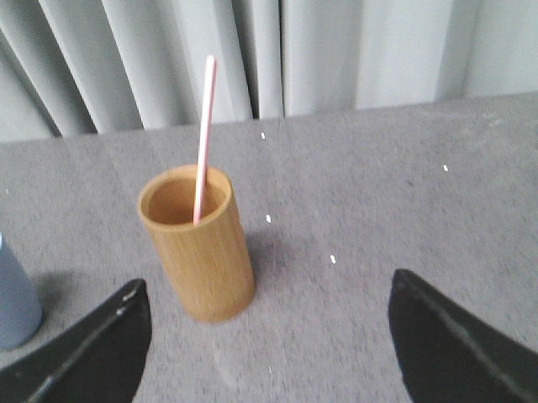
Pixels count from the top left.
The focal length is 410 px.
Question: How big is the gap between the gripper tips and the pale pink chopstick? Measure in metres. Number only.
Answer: 0.267

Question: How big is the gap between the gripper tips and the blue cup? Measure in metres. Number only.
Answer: 0.364

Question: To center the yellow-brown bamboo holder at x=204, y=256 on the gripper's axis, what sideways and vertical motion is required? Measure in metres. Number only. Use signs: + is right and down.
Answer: [-0.055, 0.096]

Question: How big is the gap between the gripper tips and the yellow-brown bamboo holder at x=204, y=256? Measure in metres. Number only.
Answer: 0.227

